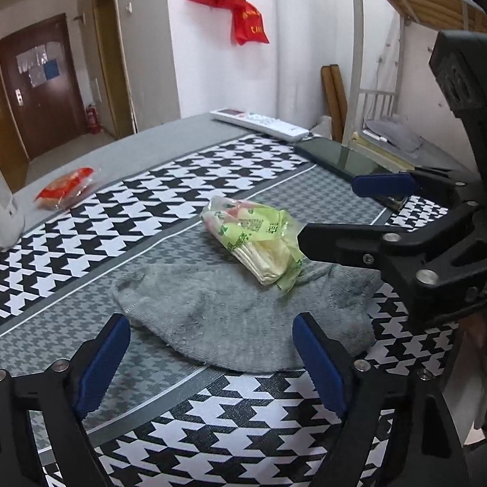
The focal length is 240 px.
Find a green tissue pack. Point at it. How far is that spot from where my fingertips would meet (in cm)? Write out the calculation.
Where the fingertips would meet: at (210, 312), depth: about 13.1 cm
Green tissue pack: at (256, 236), depth: about 15.0 cm
Ahead = object depth - fingertip depth = 15.0 - 13.1 = 1.9 cm
Right of the fingertips: about 2.9 cm
Down from the fingertips: about -4.3 cm
Distance = sqrt(ahead^2 + right^2 + down^2) = sqrt(1.9^2 + 2.9^2 + (-4.3)^2) = 5.5 cm
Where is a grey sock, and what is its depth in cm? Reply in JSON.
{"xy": [240, 314], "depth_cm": 14.2}
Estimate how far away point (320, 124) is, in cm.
163.3
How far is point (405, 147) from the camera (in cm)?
92.7
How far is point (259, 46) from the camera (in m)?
1.075
